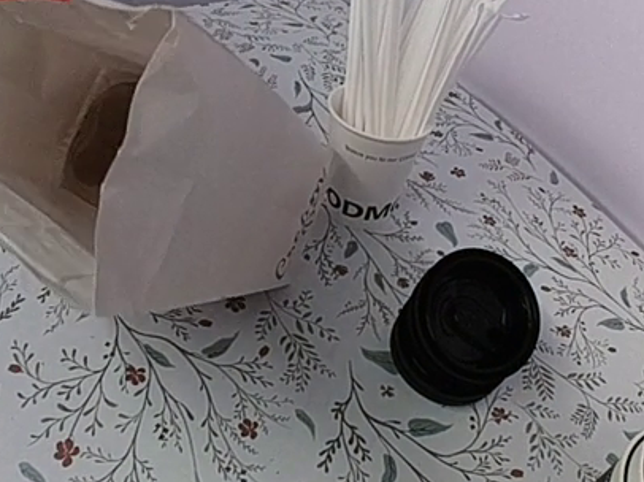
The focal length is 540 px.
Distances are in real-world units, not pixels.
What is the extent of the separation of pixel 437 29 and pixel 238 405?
0.300m

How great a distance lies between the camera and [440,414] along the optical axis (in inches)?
14.38

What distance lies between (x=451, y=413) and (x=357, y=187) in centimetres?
19.4

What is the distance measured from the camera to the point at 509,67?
661 mm

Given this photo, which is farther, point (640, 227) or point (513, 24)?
point (513, 24)

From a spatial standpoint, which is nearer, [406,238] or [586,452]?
[586,452]

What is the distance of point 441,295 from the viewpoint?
345 mm

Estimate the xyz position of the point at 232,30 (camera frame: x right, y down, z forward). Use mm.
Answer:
(-130, -305, 737)

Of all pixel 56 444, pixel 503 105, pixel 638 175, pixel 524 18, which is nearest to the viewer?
pixel 56 444

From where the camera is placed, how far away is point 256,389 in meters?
0.361

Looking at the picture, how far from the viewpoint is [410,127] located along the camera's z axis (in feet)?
1.357

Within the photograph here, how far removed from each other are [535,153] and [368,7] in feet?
1.057

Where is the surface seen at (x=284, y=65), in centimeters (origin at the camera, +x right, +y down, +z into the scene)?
(-4.8, -22.8, 67.7)

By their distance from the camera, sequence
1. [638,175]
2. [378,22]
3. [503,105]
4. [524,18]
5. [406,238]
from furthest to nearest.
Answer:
[503,105], [524,18], [638,175], [406,238], [378,22]

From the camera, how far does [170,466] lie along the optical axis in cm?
31.2

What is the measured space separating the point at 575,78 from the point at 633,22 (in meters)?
0.107

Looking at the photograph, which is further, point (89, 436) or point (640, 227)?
point (640, 227)

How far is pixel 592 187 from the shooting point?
0.601 m

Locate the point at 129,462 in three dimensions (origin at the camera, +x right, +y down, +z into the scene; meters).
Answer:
(-0.123, 0.140, 0.308)

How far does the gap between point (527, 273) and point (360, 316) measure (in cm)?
17.3

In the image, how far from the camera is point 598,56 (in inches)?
21.34

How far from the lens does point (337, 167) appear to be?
439mm

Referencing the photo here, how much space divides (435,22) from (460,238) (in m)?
0.209
